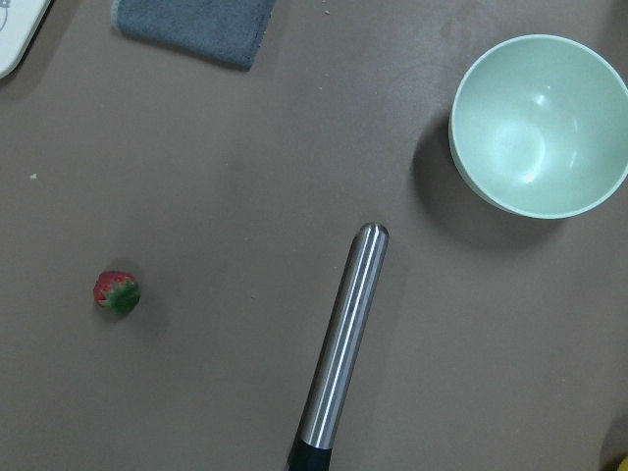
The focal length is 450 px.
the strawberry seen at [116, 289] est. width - 3.3 centimetres
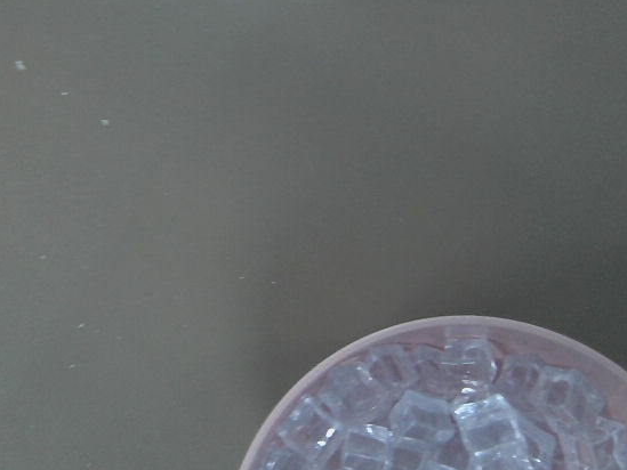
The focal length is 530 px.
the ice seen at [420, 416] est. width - 3.0 centimetres
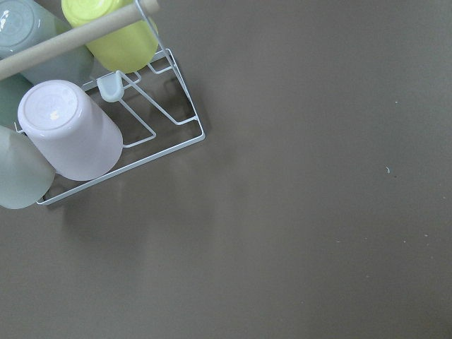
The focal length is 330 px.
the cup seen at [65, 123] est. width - 6.3 centimetres
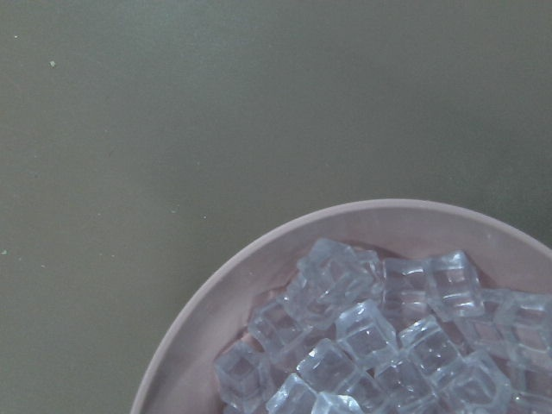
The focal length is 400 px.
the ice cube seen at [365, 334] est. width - 2.4 centimetres
